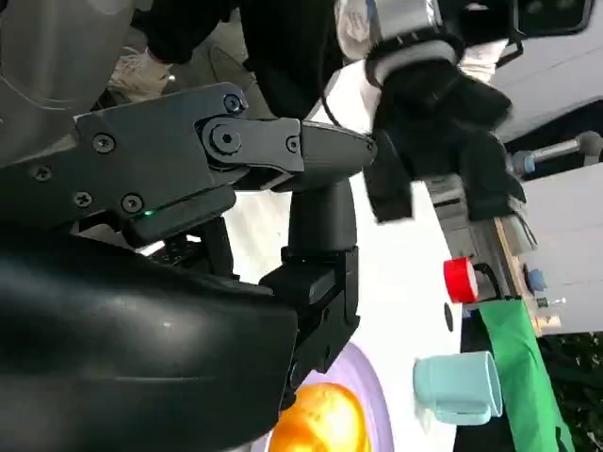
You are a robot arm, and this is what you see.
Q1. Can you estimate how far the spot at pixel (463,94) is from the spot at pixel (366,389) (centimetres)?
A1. Approx. 27.3 cm

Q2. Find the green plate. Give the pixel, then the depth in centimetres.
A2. No green plate in this image

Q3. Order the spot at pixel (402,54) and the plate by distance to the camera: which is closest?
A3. The spot at pixel (402,54)

